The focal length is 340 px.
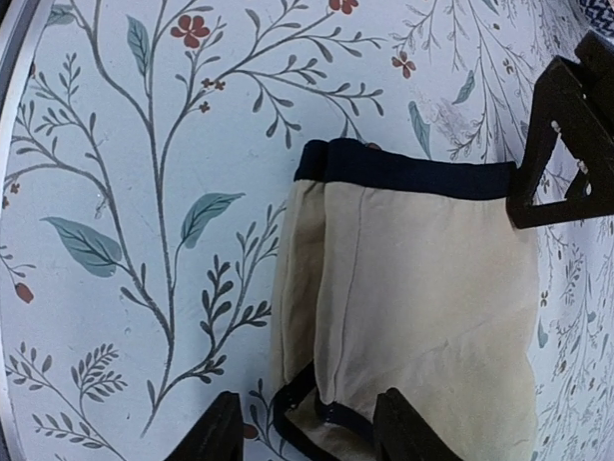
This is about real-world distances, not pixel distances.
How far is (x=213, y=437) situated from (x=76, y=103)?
120mm

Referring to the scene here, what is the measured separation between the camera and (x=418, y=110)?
0.516 feet

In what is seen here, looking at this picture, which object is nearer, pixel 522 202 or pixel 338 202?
pixel 338 202

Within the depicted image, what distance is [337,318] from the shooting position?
0.126 m

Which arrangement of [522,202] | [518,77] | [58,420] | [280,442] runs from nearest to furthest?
[58,420]
[280,442]
[522,202]
[518,77]

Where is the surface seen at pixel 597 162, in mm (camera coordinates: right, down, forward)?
(112, -26, 96)

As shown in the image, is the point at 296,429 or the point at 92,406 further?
the point at 296,429

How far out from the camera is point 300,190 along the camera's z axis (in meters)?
0.132

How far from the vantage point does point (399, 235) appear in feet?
0.460

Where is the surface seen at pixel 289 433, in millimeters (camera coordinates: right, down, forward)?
(-8, 86, 127)

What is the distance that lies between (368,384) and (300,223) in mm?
74

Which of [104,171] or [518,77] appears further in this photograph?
[518,77]

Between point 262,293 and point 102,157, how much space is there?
0.259ft

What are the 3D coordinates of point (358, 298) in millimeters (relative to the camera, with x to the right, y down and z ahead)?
(20, 27, 131)

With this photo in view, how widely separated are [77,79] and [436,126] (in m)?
0.166

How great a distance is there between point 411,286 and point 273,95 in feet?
0.327

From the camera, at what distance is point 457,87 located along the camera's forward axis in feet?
0.555

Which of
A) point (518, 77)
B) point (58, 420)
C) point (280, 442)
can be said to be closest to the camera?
point (58, 420)

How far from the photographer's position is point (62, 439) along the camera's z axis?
0.311ft

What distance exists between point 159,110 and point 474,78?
0.176 metres

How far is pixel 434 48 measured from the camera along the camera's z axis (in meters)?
0.164

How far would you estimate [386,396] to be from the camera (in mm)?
85

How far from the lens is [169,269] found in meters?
0.115
